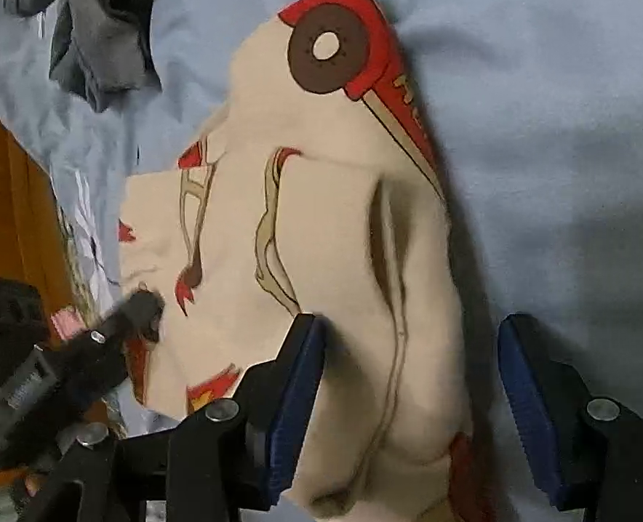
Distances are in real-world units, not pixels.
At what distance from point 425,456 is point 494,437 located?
0.095ft

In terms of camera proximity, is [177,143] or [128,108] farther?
[128,108]

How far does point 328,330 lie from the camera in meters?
0.124

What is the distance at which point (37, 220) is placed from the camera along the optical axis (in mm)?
958

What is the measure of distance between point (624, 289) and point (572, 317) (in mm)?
15

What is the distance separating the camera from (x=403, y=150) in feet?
0.360

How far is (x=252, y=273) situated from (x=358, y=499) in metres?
0.079

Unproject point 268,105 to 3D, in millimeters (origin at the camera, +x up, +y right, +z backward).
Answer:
(49, -18, -137)

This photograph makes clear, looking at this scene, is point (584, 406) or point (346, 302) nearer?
point (584, 406)

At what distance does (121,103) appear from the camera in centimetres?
30.3

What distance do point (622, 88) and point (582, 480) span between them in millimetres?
76

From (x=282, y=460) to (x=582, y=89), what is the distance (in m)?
0.099

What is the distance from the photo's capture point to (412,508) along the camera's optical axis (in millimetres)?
117

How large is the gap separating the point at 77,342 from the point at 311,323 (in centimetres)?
15.5

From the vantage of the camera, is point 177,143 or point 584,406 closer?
point 584,406

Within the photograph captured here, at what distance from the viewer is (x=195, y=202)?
0.181m

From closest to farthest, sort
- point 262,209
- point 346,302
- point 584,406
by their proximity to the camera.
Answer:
point 584,406 < point 346,302 < point 262,209

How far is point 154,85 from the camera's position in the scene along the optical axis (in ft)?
0.853

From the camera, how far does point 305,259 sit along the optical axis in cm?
12.5

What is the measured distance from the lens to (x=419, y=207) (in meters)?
0.109

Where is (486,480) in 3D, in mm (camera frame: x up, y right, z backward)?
(-76, 52, -133)

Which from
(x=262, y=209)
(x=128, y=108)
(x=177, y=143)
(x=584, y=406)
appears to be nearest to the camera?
(x=584, y=406)

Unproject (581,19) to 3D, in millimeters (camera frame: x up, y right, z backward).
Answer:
(50, 53, -72)
